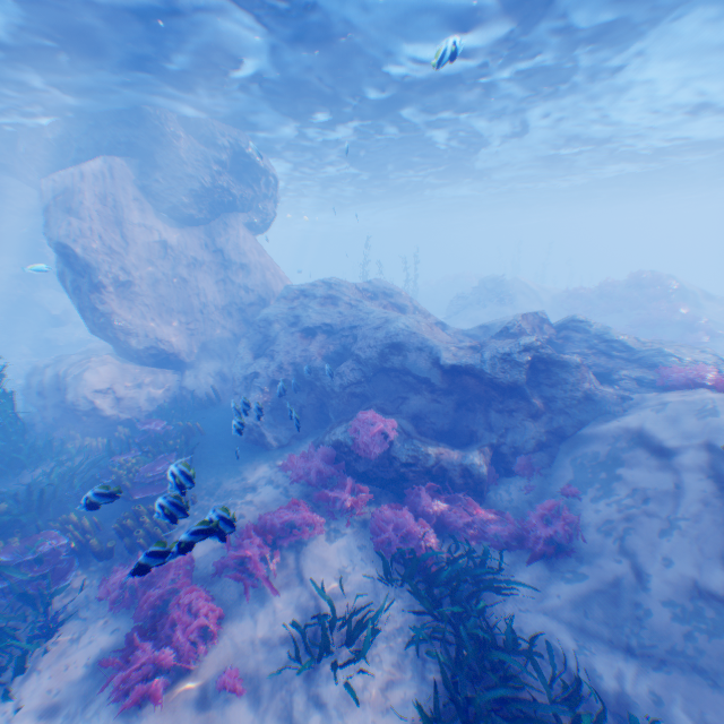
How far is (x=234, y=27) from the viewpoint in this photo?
10.2 meters

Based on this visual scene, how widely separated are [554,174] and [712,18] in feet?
72.6

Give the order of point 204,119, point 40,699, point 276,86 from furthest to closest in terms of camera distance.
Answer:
point 204,119 → point 276,86 → point 40,699

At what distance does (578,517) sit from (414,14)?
44.5ft

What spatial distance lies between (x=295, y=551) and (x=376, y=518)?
1.83m

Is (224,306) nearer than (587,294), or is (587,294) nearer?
(224,306)

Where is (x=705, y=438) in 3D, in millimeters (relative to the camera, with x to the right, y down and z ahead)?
(6532, 1453, 6887)

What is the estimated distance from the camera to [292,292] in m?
15.3

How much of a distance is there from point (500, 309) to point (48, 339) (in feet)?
104

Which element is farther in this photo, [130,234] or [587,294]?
[587,294]

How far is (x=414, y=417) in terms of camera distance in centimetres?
1059

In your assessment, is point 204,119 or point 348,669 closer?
point 348,669

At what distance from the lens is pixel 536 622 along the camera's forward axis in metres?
6.38

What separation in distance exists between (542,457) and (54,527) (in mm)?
11732

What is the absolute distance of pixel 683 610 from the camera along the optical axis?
18.7 feet

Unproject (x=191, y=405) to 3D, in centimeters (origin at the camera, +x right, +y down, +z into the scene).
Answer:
(-634, 162, 1348)

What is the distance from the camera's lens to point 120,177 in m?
14.6

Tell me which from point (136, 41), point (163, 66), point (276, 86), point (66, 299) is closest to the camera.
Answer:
point (136, 41)

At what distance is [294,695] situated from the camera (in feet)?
17.8

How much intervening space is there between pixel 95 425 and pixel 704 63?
84.7 feet

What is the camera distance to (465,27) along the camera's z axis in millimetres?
10773

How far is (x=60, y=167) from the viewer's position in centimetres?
1661

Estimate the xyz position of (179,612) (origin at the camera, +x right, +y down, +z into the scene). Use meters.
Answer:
(-3.19, 4.37, 6.31)
